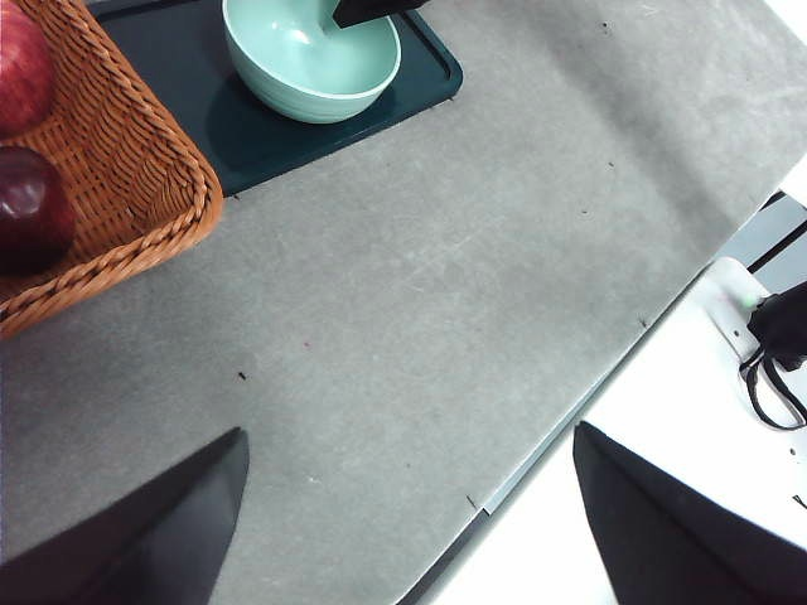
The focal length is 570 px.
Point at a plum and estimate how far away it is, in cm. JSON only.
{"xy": [28, 208], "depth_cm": 27.1}
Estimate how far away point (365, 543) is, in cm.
32.6
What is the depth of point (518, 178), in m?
0.489
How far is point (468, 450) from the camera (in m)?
0.371
